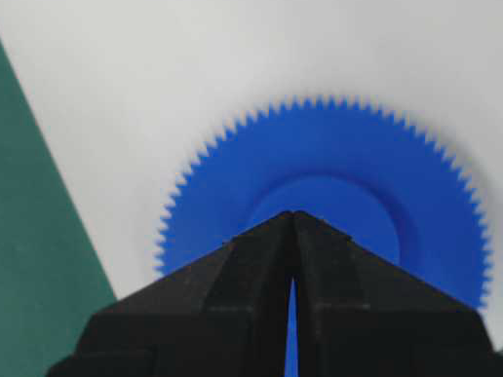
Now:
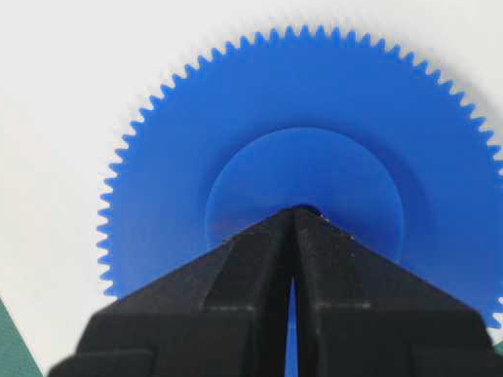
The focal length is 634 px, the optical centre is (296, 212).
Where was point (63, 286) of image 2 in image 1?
hidden
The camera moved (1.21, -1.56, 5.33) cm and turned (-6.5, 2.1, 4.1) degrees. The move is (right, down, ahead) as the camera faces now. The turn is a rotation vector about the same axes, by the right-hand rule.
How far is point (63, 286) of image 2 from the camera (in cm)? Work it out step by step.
Same point in image 1: hidden, so can't triangulate
Estimated depth ≈ 17.9 cm
